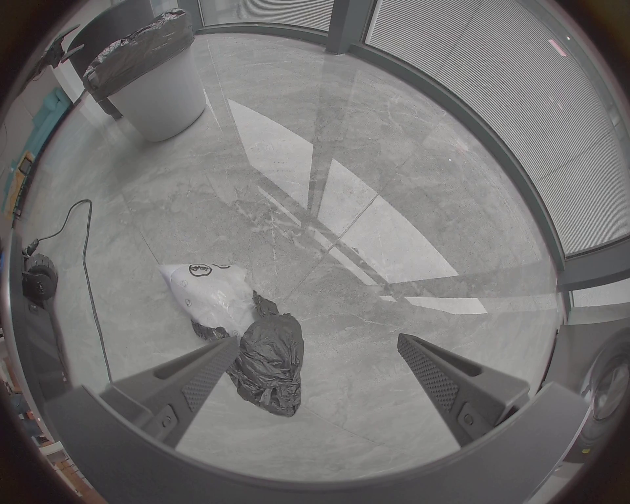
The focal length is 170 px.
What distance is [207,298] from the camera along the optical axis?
145 mm

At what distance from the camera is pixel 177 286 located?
14.2cm

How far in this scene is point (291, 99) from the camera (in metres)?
0.33

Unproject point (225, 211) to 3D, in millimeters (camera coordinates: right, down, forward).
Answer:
(-142, -65, 250)

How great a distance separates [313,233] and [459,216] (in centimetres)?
31.9

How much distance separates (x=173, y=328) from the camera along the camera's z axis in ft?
0.65

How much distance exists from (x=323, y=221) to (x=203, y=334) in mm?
217

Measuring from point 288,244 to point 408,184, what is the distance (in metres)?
0.26

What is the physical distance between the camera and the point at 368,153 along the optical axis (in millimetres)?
305

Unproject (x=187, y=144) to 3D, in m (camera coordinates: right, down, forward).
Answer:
(-0.276, -0.234, 0.278)

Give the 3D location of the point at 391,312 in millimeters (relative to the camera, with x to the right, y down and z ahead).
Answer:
(119, 93, 240)

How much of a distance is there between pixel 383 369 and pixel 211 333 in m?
0.24

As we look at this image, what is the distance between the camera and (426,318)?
0.795 ft

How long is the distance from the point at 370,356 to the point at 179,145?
1.806ft

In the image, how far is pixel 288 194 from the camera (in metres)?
0.27

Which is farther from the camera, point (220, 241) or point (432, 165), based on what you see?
point (432, 165)

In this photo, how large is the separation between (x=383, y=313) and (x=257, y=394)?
0.651 ft

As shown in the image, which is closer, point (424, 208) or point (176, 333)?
point (176, 333)

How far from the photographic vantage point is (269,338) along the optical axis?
14.8 centimetres

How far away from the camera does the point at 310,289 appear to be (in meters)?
0.24

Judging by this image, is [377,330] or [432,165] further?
[432,165]
